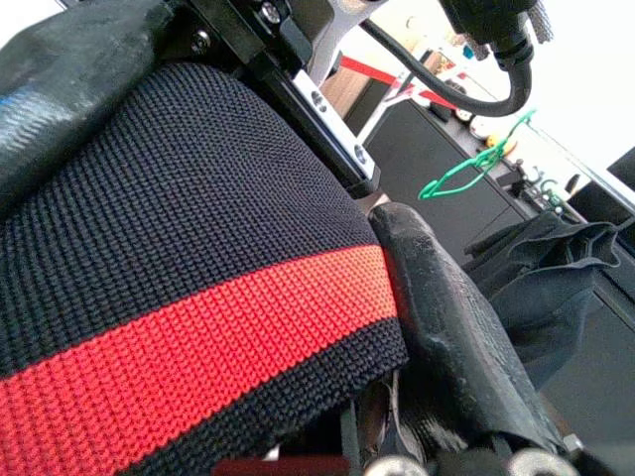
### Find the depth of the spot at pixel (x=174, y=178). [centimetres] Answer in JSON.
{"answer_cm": 6.2}

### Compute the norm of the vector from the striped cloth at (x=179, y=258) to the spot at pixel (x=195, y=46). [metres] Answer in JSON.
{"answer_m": 0.056}

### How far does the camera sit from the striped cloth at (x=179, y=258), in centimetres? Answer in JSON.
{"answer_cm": 5.8}

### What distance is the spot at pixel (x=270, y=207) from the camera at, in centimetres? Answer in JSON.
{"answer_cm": 6.4}

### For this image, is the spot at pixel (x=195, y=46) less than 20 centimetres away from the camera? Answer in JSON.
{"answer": true}

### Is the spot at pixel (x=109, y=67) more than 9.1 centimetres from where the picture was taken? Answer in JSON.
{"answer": false}

